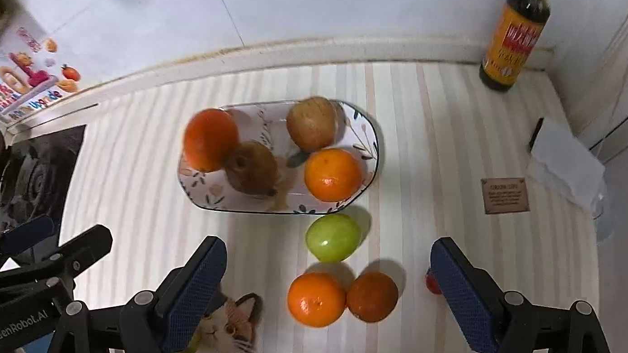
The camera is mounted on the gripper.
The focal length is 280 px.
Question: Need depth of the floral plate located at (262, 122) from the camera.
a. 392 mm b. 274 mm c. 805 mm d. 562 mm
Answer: a.

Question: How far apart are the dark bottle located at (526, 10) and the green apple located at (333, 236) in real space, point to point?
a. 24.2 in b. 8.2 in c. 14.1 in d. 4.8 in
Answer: c.

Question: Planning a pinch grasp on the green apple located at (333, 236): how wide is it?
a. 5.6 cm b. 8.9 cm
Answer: a.

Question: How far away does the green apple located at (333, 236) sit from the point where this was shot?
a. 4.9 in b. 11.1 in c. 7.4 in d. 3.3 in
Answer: b.

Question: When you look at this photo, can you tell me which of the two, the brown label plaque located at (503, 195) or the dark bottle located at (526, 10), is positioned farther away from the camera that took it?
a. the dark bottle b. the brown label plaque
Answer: b.

